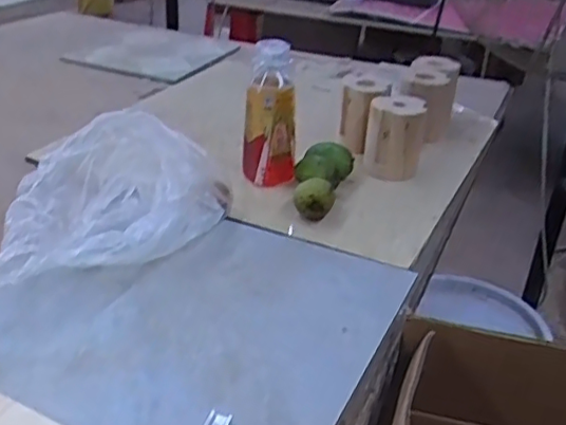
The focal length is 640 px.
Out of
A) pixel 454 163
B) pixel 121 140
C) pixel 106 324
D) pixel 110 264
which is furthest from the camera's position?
pixel 454 163

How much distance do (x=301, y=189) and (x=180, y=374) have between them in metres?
0.308

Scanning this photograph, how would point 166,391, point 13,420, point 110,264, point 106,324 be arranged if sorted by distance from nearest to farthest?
point 13,420, point 166,391, point 106,324, point 110,264

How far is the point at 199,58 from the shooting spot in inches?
57.01

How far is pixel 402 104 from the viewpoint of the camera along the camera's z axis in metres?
0.891

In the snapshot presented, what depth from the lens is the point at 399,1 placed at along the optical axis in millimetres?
1923

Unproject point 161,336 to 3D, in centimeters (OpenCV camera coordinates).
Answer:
(-11.5, 11.7, 60.0)

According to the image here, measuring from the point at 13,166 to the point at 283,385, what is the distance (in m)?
0.548

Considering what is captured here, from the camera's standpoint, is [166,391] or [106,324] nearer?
[166,391]

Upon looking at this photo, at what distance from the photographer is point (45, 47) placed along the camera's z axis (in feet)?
4.494

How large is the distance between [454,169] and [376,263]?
1.176 ft

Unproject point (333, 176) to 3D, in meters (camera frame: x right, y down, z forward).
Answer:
(0.066, -0.048, 0.856)

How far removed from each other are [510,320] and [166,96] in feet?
2.544

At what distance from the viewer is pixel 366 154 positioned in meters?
0.925

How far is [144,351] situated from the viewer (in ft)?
1.902

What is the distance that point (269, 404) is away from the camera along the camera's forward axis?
1.773ft

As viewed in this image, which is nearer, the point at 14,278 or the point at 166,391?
the point at 166,391

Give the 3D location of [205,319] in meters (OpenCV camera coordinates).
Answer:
(-0.075, 0.104, 0.619)

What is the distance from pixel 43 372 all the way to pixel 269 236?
30.9cm

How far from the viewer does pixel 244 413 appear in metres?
0.526

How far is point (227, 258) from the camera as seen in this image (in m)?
0.711

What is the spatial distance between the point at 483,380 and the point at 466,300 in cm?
56.8

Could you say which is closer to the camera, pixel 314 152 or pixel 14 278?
pixel 14 278
